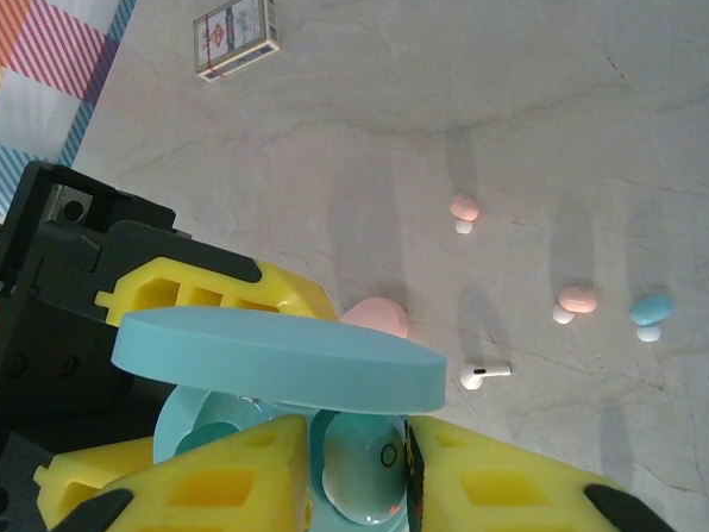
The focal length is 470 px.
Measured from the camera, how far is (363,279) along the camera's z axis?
14.31 inches

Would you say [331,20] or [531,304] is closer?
[531,304]

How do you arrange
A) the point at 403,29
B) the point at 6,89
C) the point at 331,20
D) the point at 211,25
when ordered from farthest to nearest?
the point at 6,89 > the point at 211,25 > the point at 331,20 > the point at 403,29

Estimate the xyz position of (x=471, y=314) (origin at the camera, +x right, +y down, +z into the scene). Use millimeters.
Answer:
(80, 33, 322)

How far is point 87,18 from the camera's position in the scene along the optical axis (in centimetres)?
55.8

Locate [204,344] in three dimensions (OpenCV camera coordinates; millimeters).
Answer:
(-22, 12, 68)

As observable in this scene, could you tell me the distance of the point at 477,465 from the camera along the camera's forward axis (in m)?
0.069

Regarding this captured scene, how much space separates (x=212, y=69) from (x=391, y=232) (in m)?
0.247

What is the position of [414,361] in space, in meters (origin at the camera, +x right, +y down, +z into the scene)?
(0.009, 0.015, 0.073)

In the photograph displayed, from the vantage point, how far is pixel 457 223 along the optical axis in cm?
32.9

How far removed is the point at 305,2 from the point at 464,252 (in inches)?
10.81

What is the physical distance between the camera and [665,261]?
273 mm

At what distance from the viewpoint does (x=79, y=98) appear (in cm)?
59.1

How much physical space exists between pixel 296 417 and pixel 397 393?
0.026 meters

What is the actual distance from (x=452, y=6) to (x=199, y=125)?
26.4 centimetres

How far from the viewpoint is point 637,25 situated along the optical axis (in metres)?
0.292

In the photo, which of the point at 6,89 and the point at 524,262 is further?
the point at 6,89

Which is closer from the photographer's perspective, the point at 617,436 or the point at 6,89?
the point at 617,436

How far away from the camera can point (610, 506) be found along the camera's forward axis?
5.9cm

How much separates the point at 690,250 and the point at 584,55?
0.461ft

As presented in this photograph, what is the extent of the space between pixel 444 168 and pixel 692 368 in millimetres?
196

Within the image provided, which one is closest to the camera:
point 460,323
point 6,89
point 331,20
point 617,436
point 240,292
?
point 240,292

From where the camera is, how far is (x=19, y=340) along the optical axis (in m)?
0.114
